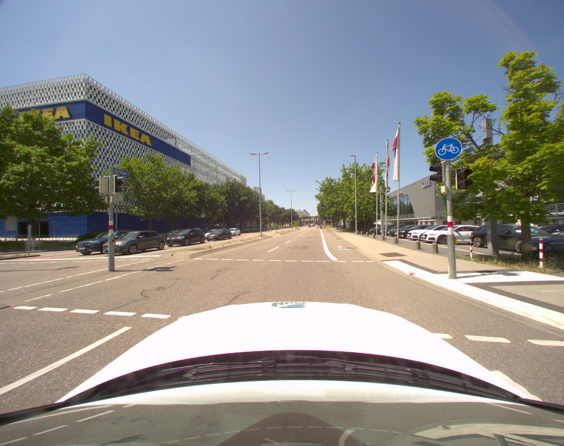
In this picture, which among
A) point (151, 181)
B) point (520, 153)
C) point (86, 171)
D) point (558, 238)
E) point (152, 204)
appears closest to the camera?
point (520, 153)

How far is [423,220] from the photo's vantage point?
5054cm

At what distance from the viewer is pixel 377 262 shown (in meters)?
8.50

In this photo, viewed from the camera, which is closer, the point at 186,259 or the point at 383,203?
the point at 186,259

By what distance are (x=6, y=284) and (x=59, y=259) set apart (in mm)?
8909

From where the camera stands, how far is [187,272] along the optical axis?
682cm

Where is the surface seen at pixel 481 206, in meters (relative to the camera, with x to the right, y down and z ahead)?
(7.31, -0.54, 7.91)

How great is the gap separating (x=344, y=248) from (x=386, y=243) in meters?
3.38

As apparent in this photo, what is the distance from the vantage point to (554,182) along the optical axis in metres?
5.23

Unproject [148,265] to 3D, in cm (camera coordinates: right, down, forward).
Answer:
(-536, 167, 825)

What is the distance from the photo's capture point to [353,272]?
6.62 metres

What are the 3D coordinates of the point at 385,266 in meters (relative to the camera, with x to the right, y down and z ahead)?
(3.57, 1.58, 7.56)

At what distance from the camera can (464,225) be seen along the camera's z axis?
49.1 ft

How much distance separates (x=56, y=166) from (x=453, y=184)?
34.3 m

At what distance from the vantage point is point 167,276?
644 cm

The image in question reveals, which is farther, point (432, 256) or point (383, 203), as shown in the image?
point (383, 203)

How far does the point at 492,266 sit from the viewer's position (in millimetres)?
6536

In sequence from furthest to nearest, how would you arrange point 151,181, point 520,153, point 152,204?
point 152,204, point 151,181, point 520,153

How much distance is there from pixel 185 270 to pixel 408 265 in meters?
7.80

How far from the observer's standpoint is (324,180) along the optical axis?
1579 inches

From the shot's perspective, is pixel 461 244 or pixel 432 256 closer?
pixel 432 256

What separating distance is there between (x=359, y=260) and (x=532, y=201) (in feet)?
17.5

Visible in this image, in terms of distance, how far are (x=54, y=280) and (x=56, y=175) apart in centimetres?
2367
